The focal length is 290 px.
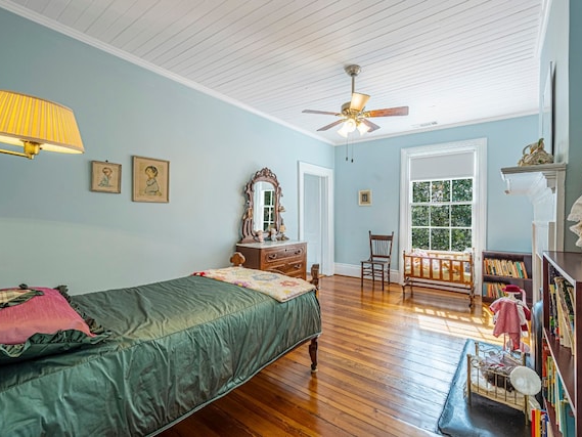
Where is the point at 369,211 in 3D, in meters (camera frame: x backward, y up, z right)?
(-5.42, 0.14, 1.52)

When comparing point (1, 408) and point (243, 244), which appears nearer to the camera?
point (1, 408)

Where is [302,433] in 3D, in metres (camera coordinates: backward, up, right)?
(-1.67, -1.25, 0.07)

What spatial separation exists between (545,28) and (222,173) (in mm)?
3344

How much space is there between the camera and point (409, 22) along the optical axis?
7.08 feet

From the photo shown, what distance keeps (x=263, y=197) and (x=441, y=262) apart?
2770 mm

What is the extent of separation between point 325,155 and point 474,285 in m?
3.39

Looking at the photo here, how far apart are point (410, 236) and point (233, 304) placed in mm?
4032

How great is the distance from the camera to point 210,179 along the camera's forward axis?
3.57m

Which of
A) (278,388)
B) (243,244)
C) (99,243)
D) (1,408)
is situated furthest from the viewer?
(243,244)

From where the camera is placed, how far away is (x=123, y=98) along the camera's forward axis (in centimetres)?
279

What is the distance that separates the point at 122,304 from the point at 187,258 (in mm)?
1583

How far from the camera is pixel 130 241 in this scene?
2847 mm

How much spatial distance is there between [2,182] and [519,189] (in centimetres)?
401

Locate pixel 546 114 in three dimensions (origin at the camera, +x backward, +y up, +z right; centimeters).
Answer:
(-219, 83, 203)

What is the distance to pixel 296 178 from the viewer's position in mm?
4918

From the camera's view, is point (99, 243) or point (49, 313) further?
point (99, 243)

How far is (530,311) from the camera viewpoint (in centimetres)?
228

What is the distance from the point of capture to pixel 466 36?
2296 millimetres

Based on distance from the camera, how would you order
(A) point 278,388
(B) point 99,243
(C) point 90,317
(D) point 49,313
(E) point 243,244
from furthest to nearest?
(E) point 243,244 > (B) point 99,243 > (A) point 278,388 > (C) point 90,317 > (D) point 49,313

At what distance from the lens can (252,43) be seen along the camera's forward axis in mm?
2516

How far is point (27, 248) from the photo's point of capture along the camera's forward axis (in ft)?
7.46

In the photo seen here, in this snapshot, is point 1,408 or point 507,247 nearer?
point 1,408
